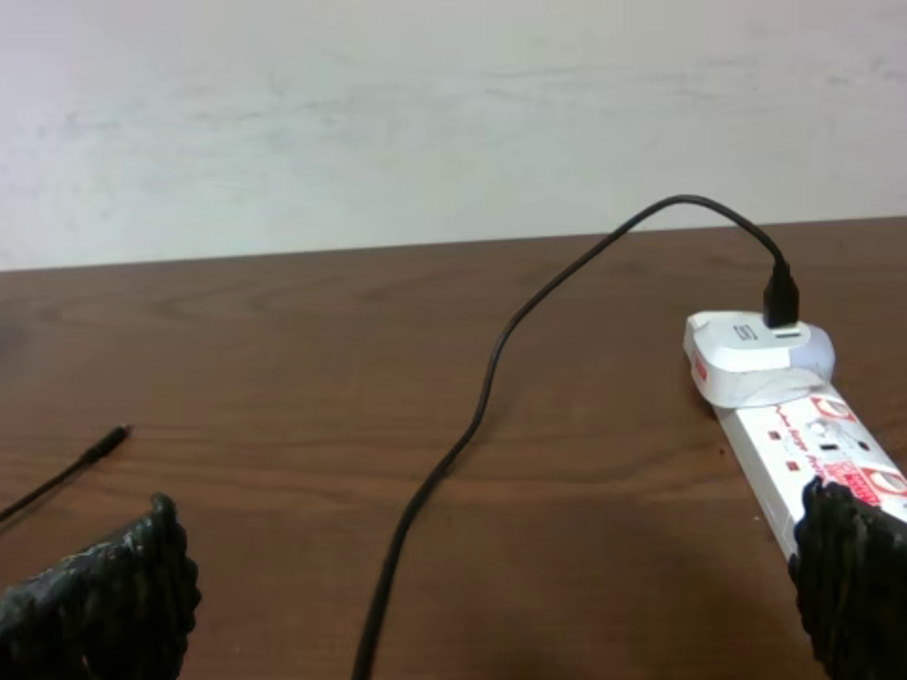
Prompt: Under 16 centimetres from my fingertips to the white plug @ (760, 365)?
Response: No.

